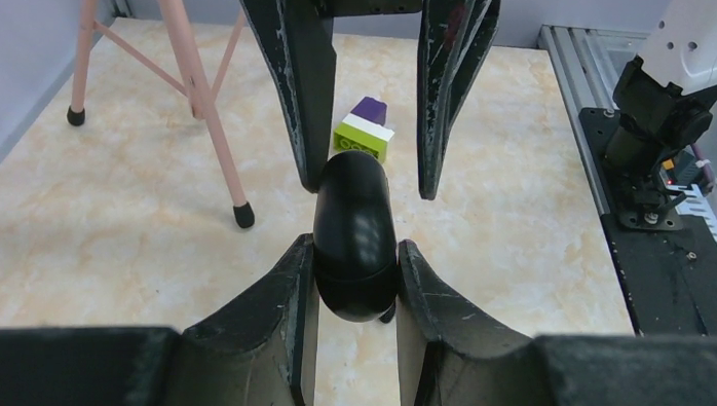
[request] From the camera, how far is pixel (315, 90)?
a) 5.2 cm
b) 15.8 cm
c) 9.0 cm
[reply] b)
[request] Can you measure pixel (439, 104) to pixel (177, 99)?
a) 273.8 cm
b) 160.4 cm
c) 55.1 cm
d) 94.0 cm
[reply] c)
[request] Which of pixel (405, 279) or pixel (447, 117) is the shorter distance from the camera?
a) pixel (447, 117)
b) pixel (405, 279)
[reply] b)
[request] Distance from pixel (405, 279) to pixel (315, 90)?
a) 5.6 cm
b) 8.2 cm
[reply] b)
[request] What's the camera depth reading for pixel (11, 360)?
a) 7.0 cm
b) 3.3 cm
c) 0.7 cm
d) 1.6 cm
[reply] b)
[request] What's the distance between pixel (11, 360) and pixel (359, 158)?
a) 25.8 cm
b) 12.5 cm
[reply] b)
